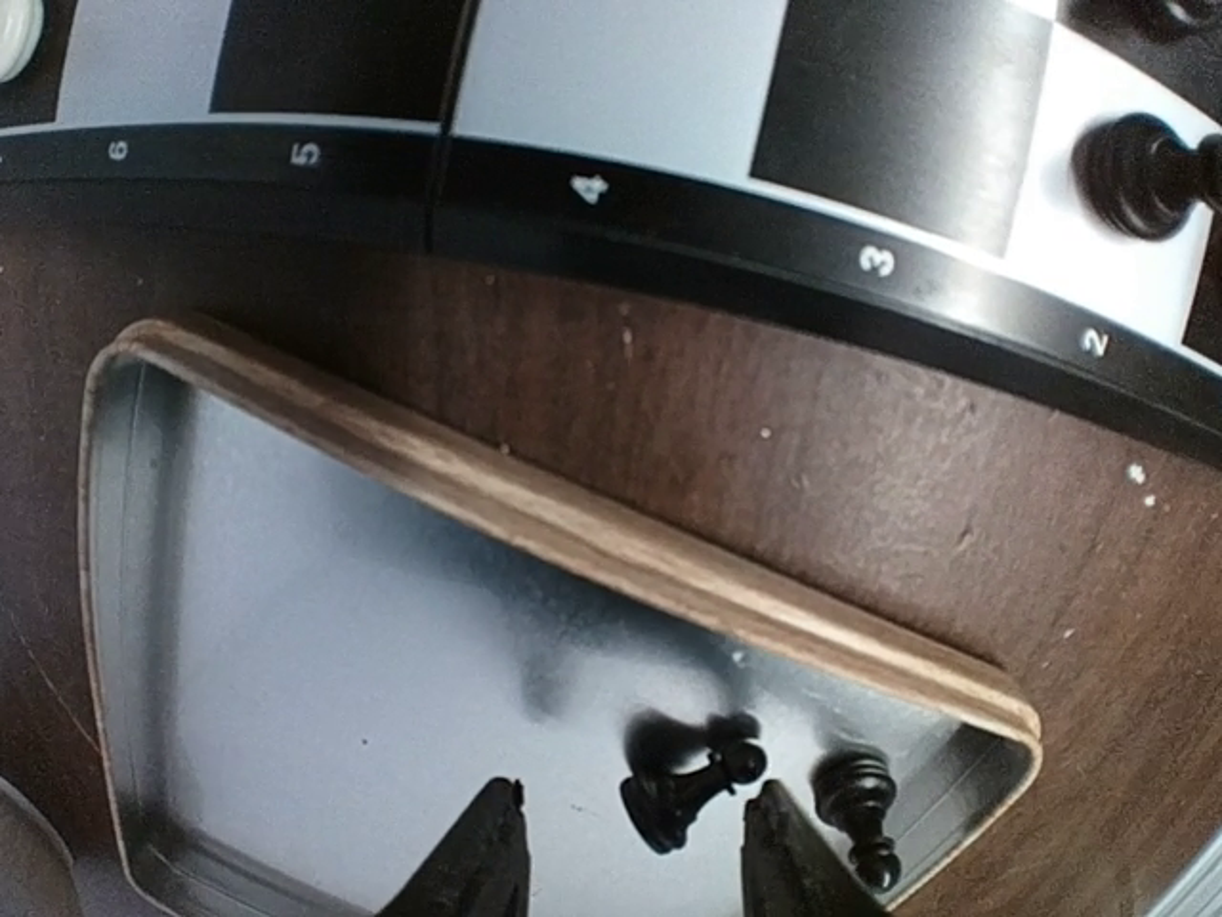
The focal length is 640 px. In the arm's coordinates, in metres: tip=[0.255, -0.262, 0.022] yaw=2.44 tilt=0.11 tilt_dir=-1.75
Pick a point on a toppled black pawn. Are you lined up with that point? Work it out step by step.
Toppled black pawn: pixel (678, 793)
Going straight down, the gripper lands at: (636, 790)
Error right in the image ~ 0.007 m
Error up in the image ~ -0.001 m
Image right, in the arm's axes = (cos(yaw), sin(yaw)) = (cos(2.44), sin(2.44)) = (-0.764, 0.645)
Image up, in the arm's axes = (-sin(yaw), cos(yaw)) = (-0.645, -0.764)
Move = error right * image right + error up * image up = 0.007 * (-0.764, 0.645) + (-0.001) * (-0.645, -0.764) = (-0.005, 0.005) m
New position = tip + move = (0.255, -0.262) + (-0.005, 0.005) = (0.250, -0.257) m
Length of the move = sqrt((-0.005)**2 + 0.005**2) = 0.007 m
Lined up (within 0.02 m)? 0.007 < 0.02, so yes
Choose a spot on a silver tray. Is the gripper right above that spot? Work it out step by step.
Silver tray: pixel (287, 631)
Going straight down, the gripper lands at: (636, 790)
Error right in the image ~ -0.063 m
Error up in the image ~ 0.022 m
Image right, in the arm's axes = (cos(yaw), sin(yaw)) = (cos(2.44), sin(2.44)) = (-0.764, 0.645)
Image up, in the arm's axes = (-sin(yaw), cos(yaw)) = (-0.645, -0.764)
Move = error right * image right + error up * image up = -0.063 * (-0.764, 0.645) + 0.022 * (-0.645, -0.764) = (0.034, -0.057) m
New position = tip + move = (0.255, -0.262) + (0.034, -0.057) = (0.289, -0.319) m
Length of the move = sqrt(0.034**2 + (-0.057)**2) = 0.066 m
Lined up (within 0.02 m)? 0.066 >= 0.02, so no
